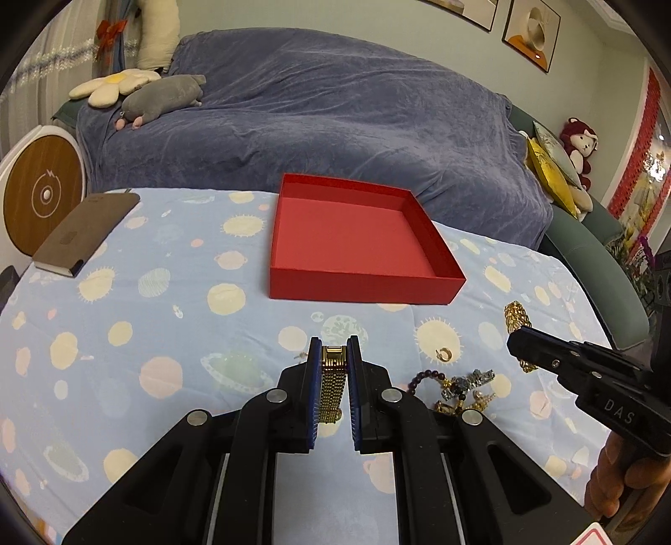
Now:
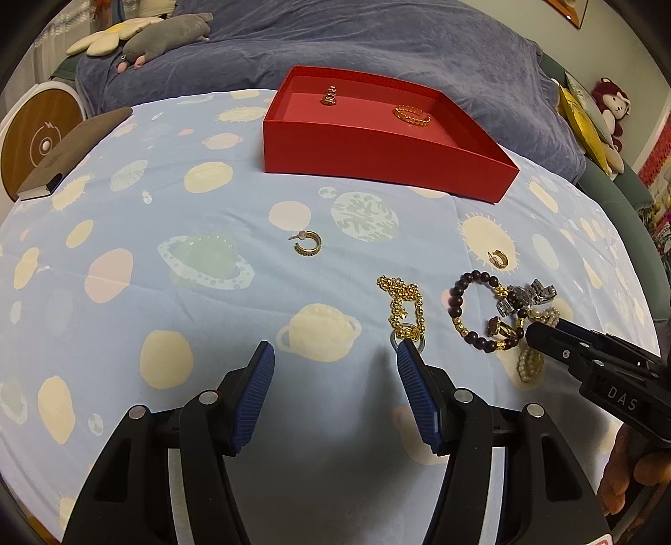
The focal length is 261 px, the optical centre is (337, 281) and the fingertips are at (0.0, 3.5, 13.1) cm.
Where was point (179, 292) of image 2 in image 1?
[223, 395]
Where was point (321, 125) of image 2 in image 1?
[314, 271]
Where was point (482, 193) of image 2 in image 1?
[436, 300]
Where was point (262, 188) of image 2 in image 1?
[269, 313]
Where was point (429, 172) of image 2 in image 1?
[393, 293]
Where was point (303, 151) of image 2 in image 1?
[299, 286]
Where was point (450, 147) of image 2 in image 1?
[409, 277]
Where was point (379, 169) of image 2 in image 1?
[355, 295]
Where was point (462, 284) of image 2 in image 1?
[417, 380]
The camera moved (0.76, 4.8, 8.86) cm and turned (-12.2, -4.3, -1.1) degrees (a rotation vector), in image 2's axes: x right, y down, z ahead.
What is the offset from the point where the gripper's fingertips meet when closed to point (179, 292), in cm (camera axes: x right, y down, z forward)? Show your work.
Match in image 1: (223, 395)
Lens distortion: large, but it has little effect on this depth
Corrected for the turn = (223, 395) rotated by (12.2, 4.3, 1.1) degrees = (251, 330)
Disparity in x = 251 - 179 = 72 px
Pixels from centre = 251 - 337 = -86 px
Depth = (focal length × move right - pixels from centre × move ahead) / disparity = (261 × 0.76 - (-86) × 8.86) / 72 = (198.36 - (-761.96)) / 72 = 960.32 / 72 = 13.3 cm
Right of the camera ≈ -9.3 cm
Down from the camera ≈ 0.6 cm
Offset = (right, down, depth) - fingertips = (-9.3, 0.6, 13.3) - (0.0, 3.5, 13.1) = (-9.3, -2.9, 0.2) cm
If I closed now, would that point be between the fingertips? no
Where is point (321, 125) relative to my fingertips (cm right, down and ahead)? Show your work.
Match in image 1: (314, 271)
Lens distortion: too large to triangulate
Depth ≈ 16.5 cm
Right of the camera ≈ -1.1 cm
Down from the camera ≈ -11.4 cm
Offset = (right, down, depth) - fingertips = (-1.1, -11.4, 16.5) - (0.0, 3.5, 13.1) = (-1.1, -14.9, 3.4) cm
If I closed now, would that point be between the fingertips? no
